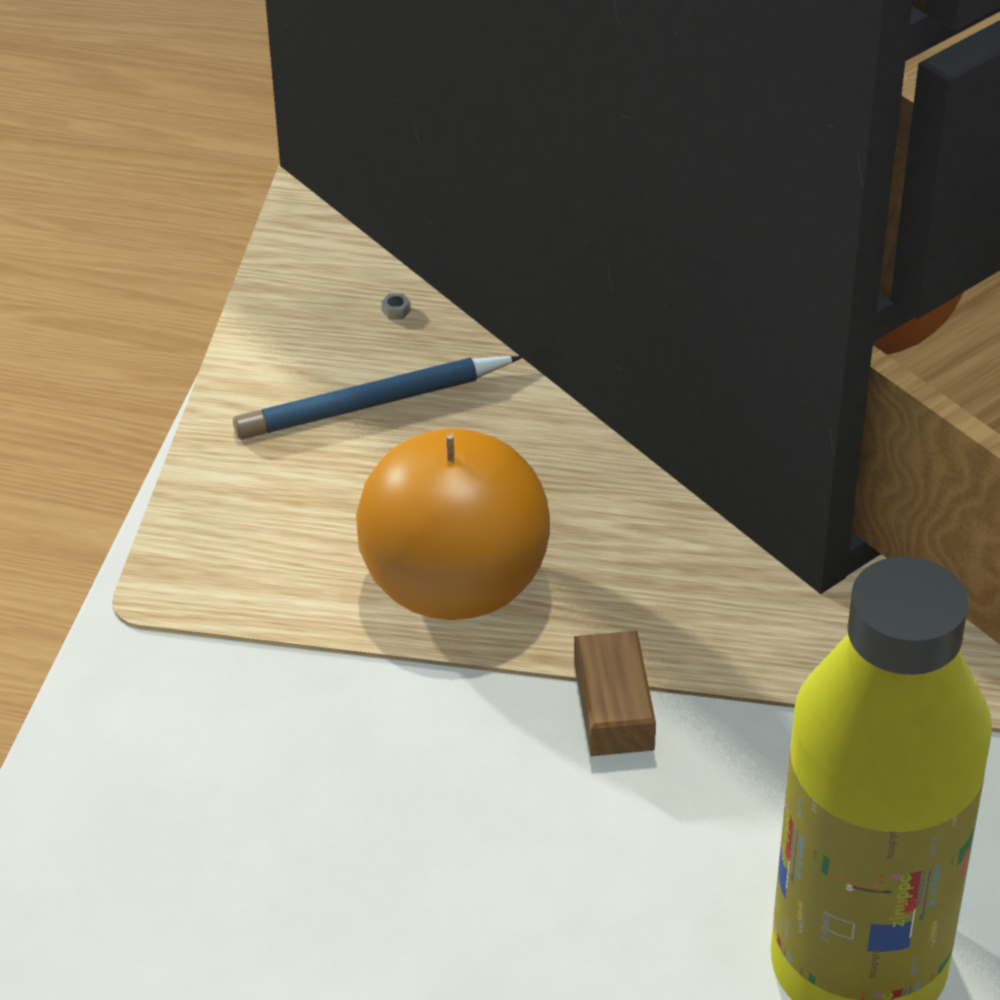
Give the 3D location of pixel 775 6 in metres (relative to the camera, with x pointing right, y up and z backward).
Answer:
(0.080, 0.144, -0.759)

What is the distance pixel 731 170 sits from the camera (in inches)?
32.02

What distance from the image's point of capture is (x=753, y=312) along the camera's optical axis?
840mm

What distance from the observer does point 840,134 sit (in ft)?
2.500

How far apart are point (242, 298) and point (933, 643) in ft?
1.358

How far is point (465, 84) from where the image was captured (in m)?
0.917

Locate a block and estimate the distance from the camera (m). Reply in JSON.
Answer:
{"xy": [614, 693], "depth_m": 0.833}

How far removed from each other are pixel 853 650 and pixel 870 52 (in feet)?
0.570

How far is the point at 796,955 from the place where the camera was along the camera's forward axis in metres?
0.754

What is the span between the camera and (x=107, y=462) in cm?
224.4

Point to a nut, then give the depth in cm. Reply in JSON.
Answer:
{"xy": [393, 302], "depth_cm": 99.6}

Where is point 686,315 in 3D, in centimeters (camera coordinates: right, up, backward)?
(6.2, 6.2, -87.2)

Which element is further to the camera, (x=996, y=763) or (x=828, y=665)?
(x=996, y=763)

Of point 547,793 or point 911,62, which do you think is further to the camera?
point 911,62

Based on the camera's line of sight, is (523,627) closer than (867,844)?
No

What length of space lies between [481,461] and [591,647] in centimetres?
7.0

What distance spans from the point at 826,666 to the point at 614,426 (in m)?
0.261

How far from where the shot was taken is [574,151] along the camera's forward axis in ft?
2.888

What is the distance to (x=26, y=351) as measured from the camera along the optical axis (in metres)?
2.350
